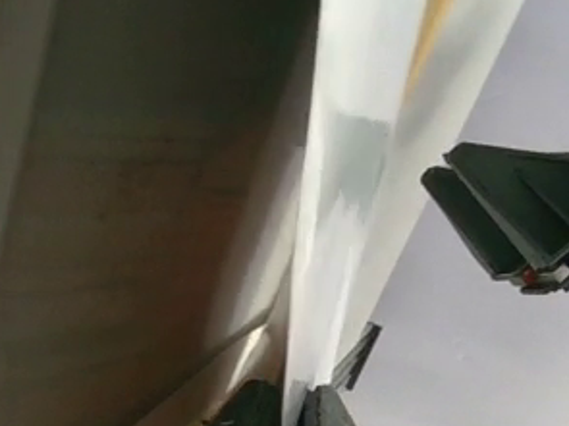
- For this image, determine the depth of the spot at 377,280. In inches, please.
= 30.4
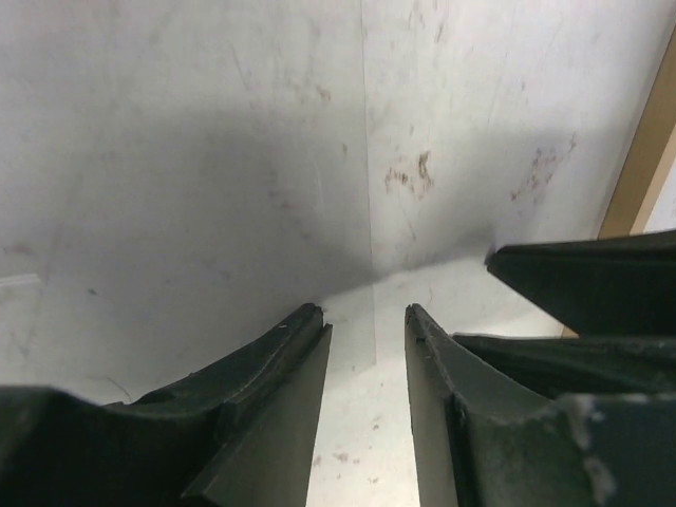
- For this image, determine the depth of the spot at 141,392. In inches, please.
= 5.1
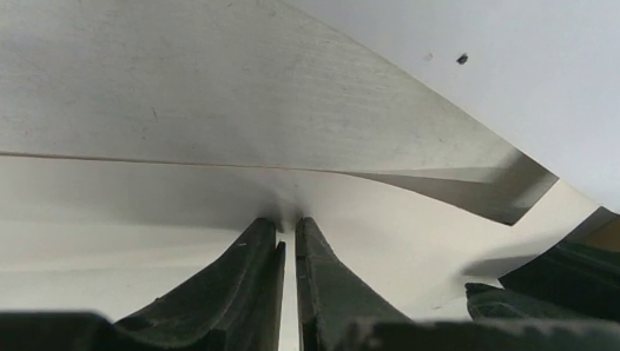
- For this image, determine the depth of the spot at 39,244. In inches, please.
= 4.8
